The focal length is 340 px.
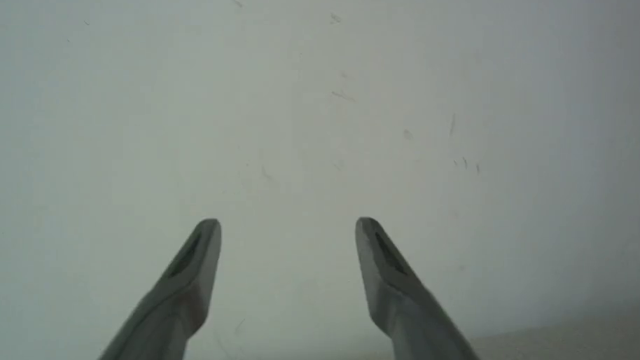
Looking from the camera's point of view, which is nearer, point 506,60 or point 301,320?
point 506,60

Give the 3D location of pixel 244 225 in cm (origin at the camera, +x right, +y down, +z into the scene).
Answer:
(-10.9, 6.7, 48.8)

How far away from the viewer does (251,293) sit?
1.688ft

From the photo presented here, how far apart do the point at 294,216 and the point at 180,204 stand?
0.528 feet

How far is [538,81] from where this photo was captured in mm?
478

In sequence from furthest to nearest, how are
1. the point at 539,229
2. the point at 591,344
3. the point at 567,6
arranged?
the point at 539,229 → the point at 567,6 → the point at 591,344

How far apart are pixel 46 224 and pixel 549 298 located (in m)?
0.772

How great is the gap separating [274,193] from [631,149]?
0.528m

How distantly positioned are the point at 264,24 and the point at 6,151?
387 mm

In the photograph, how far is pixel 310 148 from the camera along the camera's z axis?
18.51 inches

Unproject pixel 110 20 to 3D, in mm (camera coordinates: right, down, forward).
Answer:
(-262, -199, 410)

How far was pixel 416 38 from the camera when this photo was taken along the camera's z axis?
45.0 cm

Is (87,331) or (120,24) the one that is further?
(87,331)

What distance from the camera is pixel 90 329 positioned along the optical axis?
1.659 feet

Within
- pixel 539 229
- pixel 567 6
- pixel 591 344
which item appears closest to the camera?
pixel 591 344

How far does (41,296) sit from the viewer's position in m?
0.484

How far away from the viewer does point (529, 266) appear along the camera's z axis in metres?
0.545

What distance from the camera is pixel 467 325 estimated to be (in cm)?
55.8

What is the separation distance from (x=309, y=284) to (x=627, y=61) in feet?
1.811

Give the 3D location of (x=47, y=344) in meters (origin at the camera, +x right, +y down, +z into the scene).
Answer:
(-0.428, 0.259, 0.505)

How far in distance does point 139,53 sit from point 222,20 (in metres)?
0.113

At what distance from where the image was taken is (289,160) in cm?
47.2

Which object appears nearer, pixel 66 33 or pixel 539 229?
pixel 66 33
